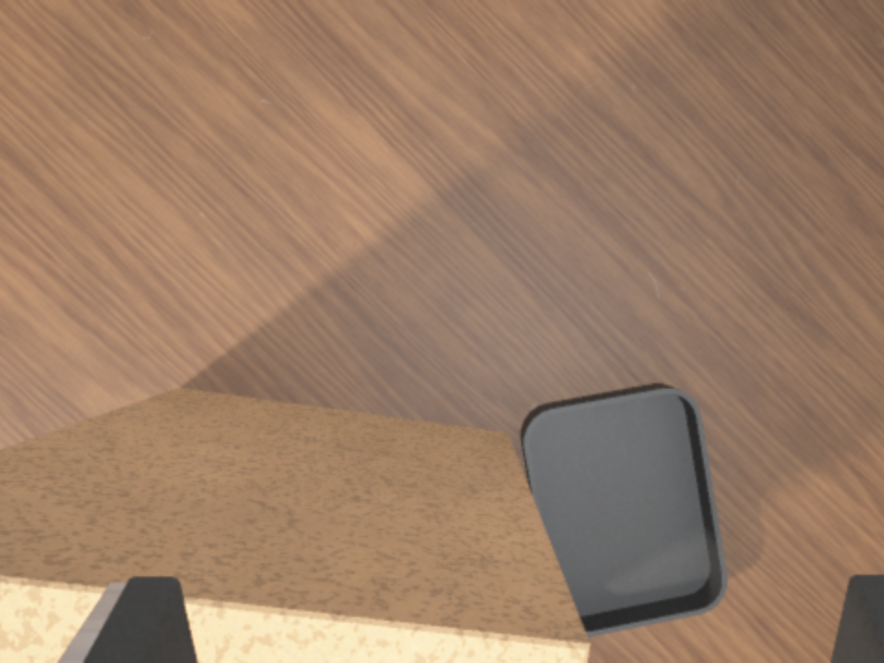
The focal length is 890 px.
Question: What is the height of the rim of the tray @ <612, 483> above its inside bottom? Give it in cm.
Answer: Approximately 1.8 centimeters

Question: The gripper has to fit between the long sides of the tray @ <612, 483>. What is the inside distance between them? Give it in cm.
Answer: Approximately 6.8 centimeters

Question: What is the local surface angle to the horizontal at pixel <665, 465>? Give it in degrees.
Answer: Approximately 0°

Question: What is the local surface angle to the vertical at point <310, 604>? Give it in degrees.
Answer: Approximately 2°

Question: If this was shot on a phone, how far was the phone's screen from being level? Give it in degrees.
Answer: Approximately 3°

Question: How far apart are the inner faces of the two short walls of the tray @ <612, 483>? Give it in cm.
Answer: Approximately 8.9 centimeters

